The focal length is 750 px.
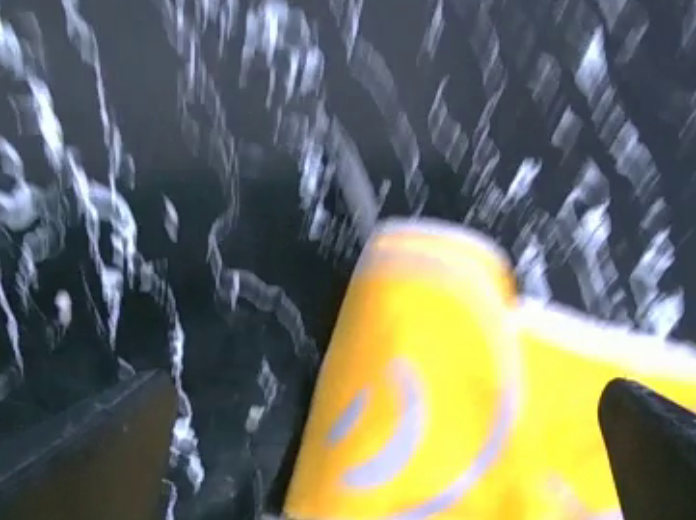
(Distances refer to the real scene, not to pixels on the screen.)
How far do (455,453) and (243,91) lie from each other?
7.53 inches

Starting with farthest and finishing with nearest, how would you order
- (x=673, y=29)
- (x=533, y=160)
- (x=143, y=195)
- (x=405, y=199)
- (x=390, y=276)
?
1. (x=673, y=29)
2. (x=533, y=160)
3. (x=405, y=199)
4. (x=143, y=195)
5. (x=390, y=276)

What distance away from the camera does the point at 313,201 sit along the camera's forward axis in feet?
1.149

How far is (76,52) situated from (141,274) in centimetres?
10.3

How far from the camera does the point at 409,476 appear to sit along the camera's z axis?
278mm

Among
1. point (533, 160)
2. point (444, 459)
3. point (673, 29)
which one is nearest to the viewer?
point (444, 459)

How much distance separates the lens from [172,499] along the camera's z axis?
0.293m

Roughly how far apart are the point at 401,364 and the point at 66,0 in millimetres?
219

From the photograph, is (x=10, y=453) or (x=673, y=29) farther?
(x=673, y=29)

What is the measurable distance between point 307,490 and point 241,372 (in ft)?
0.199

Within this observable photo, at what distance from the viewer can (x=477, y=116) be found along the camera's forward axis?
0.394 meters

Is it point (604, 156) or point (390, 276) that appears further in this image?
point (604, 156)

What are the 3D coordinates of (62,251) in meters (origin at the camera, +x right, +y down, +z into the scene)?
(-0.115, -0.003, 0.310)

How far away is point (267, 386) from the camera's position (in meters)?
0.318

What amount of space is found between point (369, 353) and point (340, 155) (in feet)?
0.365

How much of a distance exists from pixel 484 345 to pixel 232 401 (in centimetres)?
10.6

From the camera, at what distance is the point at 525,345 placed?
1.145 feet

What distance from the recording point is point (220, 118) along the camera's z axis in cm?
35.0

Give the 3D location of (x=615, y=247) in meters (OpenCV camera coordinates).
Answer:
(0.144, -0.007, 0.396)

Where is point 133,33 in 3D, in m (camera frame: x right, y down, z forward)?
(-0.096, -0.101, 0.350)

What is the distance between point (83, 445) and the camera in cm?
10.9

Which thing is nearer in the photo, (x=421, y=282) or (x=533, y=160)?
(x=421, y=282)

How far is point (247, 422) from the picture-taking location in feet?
1.019
